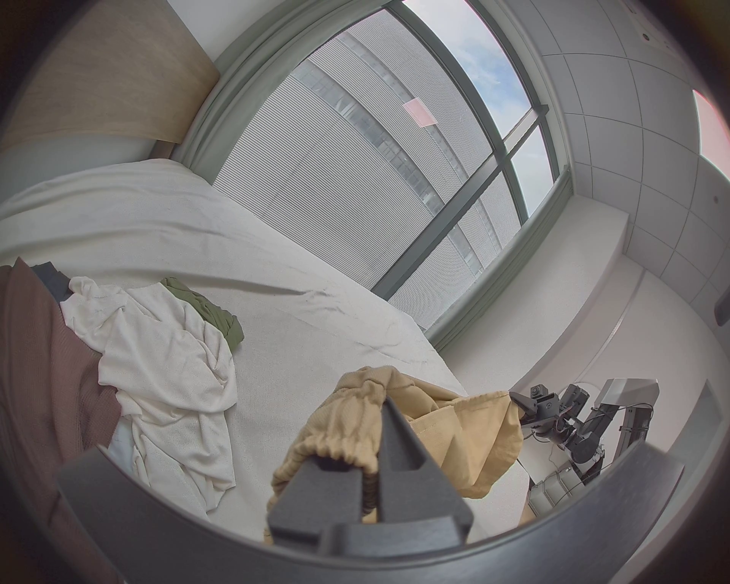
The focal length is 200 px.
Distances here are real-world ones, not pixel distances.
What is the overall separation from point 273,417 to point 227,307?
0.23m

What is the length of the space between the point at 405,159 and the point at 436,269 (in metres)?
0.89

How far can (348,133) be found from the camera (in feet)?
3.12

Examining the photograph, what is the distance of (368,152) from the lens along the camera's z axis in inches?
41.29

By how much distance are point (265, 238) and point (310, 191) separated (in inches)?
18.82

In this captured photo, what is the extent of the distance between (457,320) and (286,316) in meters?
1.81

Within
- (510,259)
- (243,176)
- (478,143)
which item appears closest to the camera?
(243,176)

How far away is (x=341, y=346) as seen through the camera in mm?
547

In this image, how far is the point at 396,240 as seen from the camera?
1.45 metres

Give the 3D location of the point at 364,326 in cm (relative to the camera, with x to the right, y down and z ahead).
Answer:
(-0.5, 13.4, 78.6)

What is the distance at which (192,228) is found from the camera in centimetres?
41.6

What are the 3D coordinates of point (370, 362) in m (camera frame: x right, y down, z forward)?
(0.016, 0.216, 0.586)

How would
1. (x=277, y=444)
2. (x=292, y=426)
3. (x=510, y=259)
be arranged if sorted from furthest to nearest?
(x=510, y=259)
(x=292, y=426)
(x=277, y=444)

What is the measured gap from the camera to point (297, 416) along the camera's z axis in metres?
0.28

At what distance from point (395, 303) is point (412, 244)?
1.656ft

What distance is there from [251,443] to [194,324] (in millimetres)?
181

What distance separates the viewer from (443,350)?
200.7cm

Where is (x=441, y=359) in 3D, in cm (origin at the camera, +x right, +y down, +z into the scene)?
(52.4, 46.6, 127.5)

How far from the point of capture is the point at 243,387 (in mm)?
252

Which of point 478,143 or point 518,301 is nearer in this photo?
point 478,143

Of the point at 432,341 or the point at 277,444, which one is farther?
the point at 432,341

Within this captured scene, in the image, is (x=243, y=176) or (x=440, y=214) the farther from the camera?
(x=440, y=214)

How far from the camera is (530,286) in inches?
66.60
